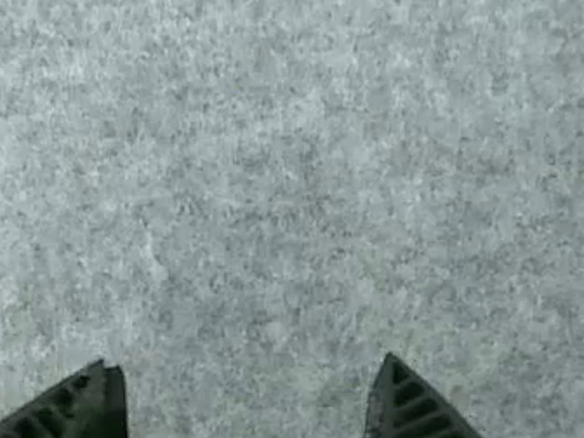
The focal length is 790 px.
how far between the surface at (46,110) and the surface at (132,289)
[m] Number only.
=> 0.05
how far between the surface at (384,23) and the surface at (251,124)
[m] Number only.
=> 0.04
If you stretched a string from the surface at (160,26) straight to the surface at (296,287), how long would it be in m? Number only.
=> 0.07
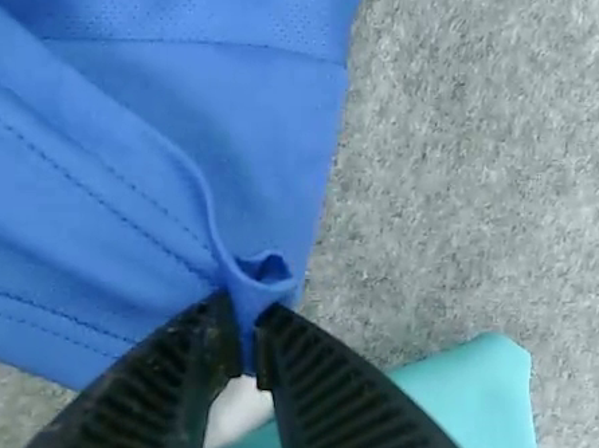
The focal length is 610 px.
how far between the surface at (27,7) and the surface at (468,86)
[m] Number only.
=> 0.13
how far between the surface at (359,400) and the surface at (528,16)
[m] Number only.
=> 0.16
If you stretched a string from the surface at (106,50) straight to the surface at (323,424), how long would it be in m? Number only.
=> 0.11
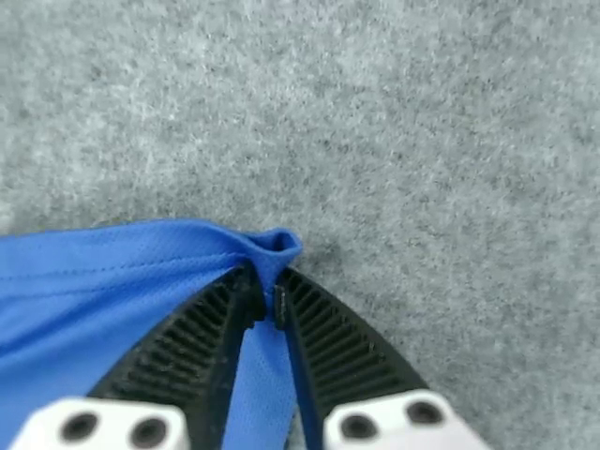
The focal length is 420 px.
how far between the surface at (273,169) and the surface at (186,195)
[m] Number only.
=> 0.03
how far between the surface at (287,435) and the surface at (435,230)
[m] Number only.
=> 0.08
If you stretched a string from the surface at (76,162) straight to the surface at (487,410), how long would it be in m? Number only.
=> 0.16
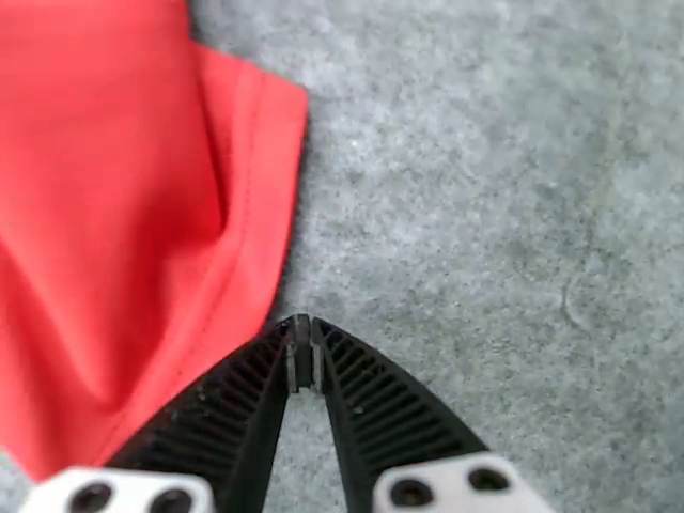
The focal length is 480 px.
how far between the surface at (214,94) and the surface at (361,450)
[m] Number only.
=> 0.08
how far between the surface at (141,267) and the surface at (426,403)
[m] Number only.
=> 0.06
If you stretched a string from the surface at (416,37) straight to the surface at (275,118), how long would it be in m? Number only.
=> 0.04
